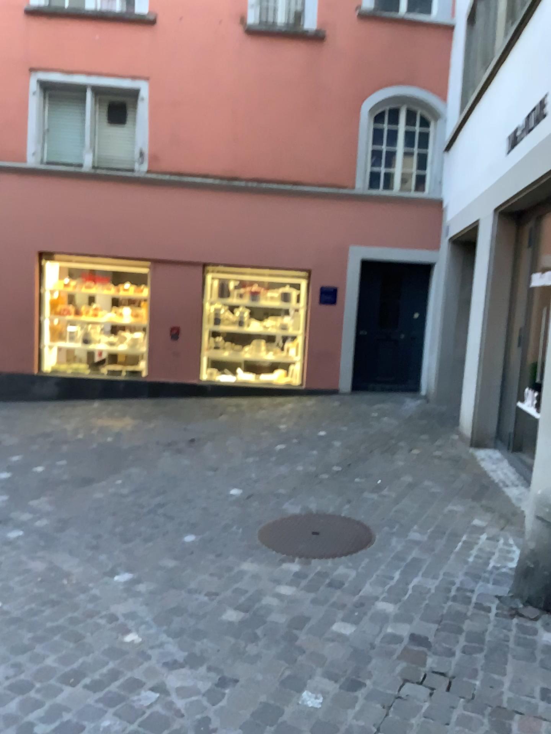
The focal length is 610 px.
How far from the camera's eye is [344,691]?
2.25 meters

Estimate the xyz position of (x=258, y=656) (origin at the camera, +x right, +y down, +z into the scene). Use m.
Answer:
(-0.06, 1.20, 2.47)

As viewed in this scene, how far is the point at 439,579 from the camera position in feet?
10.5

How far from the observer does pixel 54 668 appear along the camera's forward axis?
7.68 feet

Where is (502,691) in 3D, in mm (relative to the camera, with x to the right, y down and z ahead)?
(836, 1219, 2250)

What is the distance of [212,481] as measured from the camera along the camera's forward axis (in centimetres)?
498

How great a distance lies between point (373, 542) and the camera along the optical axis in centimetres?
370

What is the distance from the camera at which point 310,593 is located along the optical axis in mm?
3031

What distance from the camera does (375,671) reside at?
2.37 m

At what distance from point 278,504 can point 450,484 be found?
4.85ft

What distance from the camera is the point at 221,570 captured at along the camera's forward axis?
3299 mm

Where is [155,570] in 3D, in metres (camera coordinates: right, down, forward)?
(-0.64, 1.14, 3.30)

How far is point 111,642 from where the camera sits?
255 cm

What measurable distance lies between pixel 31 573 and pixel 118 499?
127cm
